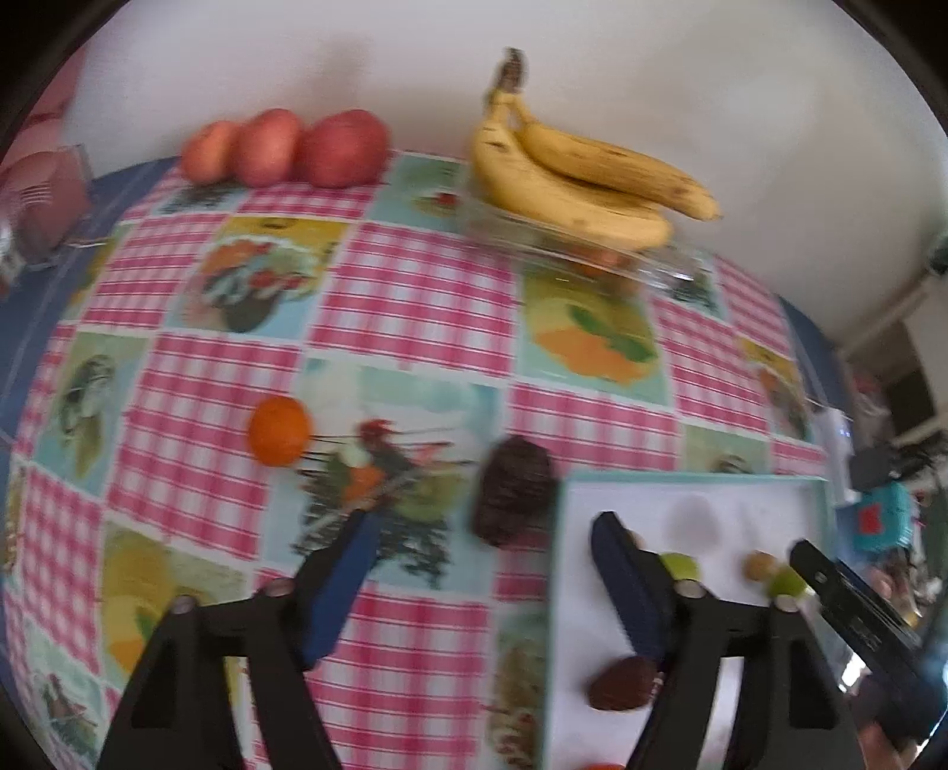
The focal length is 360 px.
Picture a shutter sliding down over the image from the top. Which gets covered first: the green fruit at (682, 568) or the small orange at (281, 429)?
the small orange
Would pushing the green fruit at (682, 568) to the left, as seen from the camera, move it toward the dark wrinkled brown fruit at (518, 482)?
yes
A tight bounding box around the green fruit at (682, 568) must grow to also include the small orange at (281, 429). Which side edge has to be pushed outward, the right or left one?
left
Putting the small orange at (281, 429) into the spot the dark wrinkled brown fruit at (518, 482) currently occupies means moving it which way in the image, left or right?
right
Sweeping your gaze down the frame from its upper edge, which would you notice first, the green fruit at (682, 568) or the small orange at (281, 429)?
the small orange
